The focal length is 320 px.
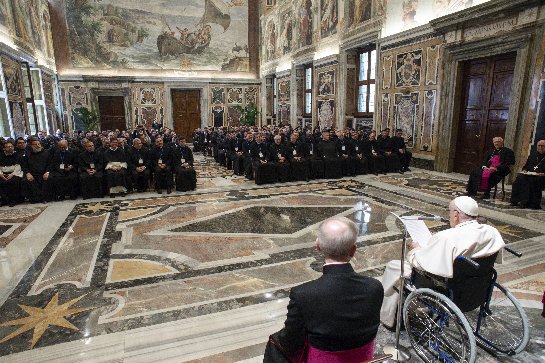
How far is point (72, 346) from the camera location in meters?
2.54

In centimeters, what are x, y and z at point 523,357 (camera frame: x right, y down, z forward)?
(183, 128, 235)

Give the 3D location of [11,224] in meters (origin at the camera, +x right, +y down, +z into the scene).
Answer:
(-4.52, 0.74, 5.58)

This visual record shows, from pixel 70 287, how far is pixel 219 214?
2846mm

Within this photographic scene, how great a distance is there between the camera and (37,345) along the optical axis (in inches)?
101

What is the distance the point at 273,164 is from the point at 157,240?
4.60 m

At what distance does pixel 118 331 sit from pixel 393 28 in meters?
11.2

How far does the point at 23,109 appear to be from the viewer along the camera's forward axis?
1077 cm

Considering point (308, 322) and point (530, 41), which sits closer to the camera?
point (308, 322)

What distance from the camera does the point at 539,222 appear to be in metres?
5.23

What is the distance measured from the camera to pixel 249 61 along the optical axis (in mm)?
21469

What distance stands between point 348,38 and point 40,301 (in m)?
12.7

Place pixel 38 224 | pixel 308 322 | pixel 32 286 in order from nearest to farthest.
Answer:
pixel 308 322, pixel 32 286, pixel 38 224

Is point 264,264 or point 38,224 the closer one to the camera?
point 264,264

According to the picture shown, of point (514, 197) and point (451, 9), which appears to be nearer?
point (514, 197)

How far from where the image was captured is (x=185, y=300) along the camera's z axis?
3174 millimetres

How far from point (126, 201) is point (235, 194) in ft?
7.87

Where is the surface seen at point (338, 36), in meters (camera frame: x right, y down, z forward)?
(2.72, -5.93, 13.21)

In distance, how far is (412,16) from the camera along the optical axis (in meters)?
9.70

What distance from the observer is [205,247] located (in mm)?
4484

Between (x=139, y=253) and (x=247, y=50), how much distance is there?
64.1 feet

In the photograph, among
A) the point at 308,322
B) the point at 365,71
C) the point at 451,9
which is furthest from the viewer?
the point at 365,71

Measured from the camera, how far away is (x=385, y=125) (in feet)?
36.9
